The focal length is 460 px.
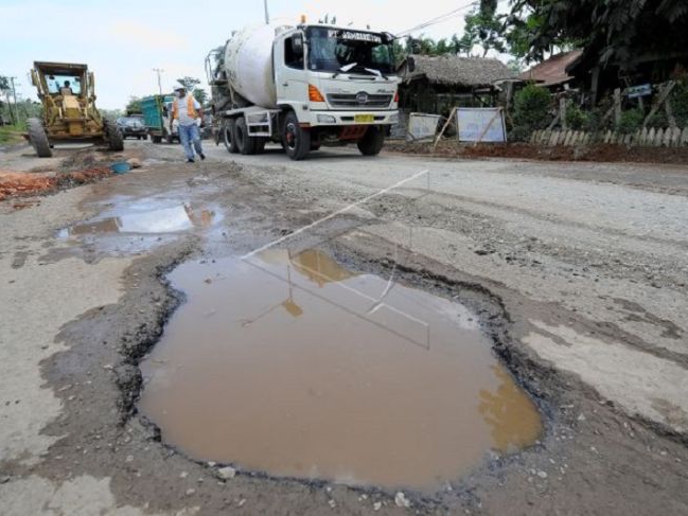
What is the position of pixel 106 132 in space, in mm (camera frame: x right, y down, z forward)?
(-6802, -3584, 12959)

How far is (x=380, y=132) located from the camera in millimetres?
10599

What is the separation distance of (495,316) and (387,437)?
115 centimetres

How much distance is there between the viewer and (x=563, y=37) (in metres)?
11.6

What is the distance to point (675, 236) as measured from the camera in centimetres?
360

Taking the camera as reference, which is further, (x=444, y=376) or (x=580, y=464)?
(x=444, y=376)

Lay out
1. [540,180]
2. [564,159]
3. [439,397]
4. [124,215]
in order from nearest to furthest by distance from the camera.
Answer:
[439,397] < [124,215] < [540,180] < [564,159]

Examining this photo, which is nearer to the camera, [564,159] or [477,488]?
[477,488]

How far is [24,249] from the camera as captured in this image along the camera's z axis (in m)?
3.80

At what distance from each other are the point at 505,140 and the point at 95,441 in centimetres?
1205

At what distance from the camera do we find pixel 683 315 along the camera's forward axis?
2403mm

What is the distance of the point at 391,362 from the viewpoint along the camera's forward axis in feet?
7.27

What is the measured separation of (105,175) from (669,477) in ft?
28.6

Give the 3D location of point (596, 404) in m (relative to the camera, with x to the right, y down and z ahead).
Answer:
(0.98, 0.57, 1.80)

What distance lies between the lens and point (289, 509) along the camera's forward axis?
1362mm

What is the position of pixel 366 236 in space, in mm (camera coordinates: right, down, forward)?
(191, -185, 3978)

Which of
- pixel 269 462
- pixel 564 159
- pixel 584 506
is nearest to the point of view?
pixel 584 506

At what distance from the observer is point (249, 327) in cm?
259

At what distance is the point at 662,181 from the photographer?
19.7 ft

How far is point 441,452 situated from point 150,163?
9938 mm

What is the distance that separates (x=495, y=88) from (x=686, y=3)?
41.6 ft

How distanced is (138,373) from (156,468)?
2.37 ft

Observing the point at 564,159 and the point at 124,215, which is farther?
the point at 564,159
